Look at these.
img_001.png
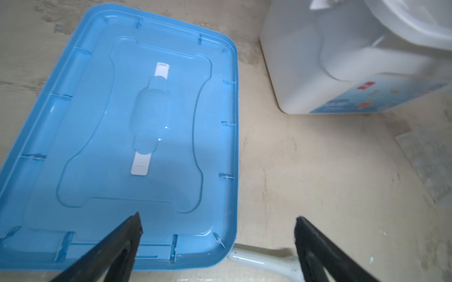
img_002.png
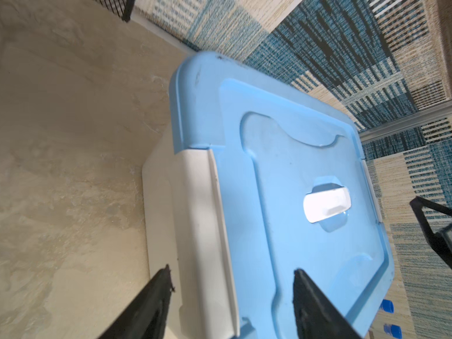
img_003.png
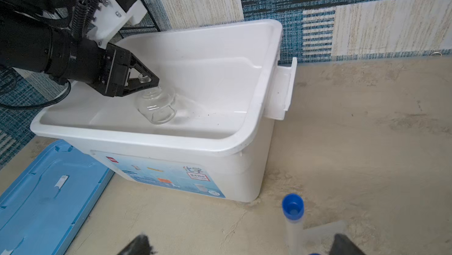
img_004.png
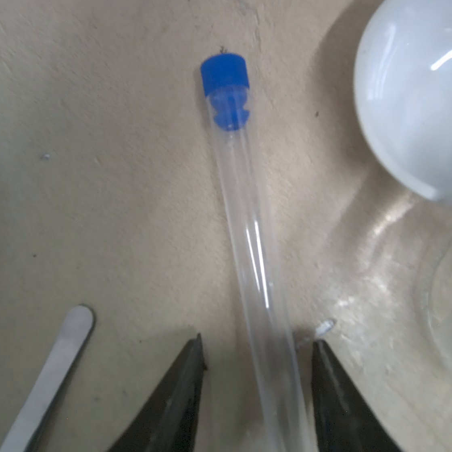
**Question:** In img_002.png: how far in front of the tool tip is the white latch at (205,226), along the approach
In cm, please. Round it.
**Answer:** 2

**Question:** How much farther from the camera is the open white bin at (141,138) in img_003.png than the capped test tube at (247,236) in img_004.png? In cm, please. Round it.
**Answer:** 12

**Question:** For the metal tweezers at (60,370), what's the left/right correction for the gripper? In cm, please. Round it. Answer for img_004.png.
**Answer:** 7 left

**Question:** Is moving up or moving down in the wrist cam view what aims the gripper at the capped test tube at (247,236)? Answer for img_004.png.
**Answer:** up

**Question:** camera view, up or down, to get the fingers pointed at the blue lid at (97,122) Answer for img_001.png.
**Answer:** up

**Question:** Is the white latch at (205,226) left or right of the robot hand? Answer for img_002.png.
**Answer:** left

